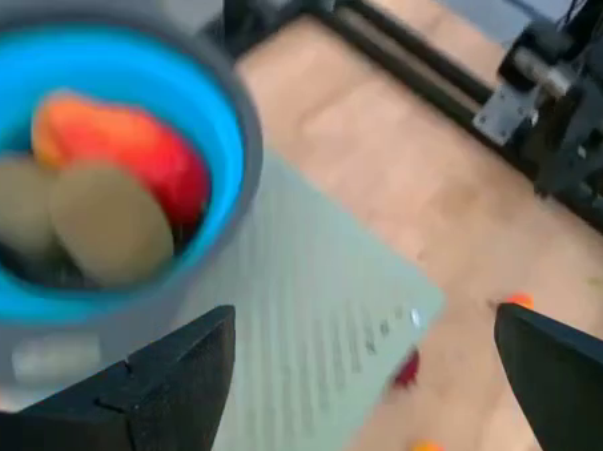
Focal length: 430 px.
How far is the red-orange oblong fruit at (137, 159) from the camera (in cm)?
25.5
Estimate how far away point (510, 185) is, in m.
0.550
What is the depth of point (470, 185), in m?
0.539
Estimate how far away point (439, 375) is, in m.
0.437
